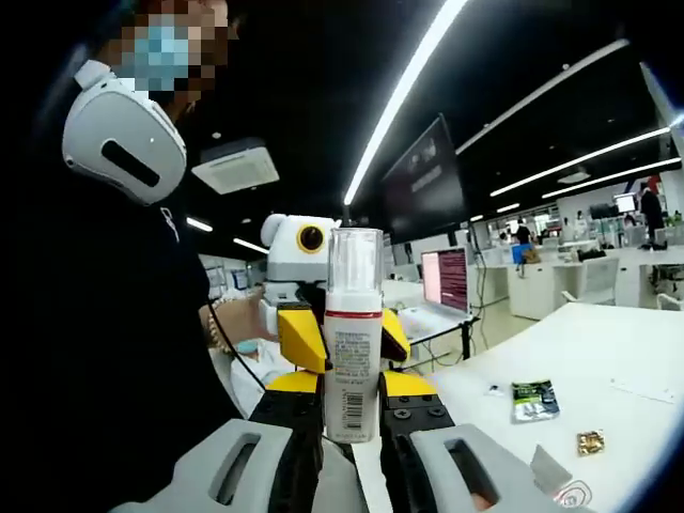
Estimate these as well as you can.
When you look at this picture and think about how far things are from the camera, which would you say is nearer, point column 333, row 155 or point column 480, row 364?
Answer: point column 480, row 364
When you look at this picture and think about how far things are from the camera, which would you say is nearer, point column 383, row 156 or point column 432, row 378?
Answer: point column 432, row 378
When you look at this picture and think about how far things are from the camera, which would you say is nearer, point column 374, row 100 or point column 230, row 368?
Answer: point column 230, row 368
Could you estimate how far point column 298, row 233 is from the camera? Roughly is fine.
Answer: 8 inches
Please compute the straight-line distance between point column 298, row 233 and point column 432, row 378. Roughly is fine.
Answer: 24 inches
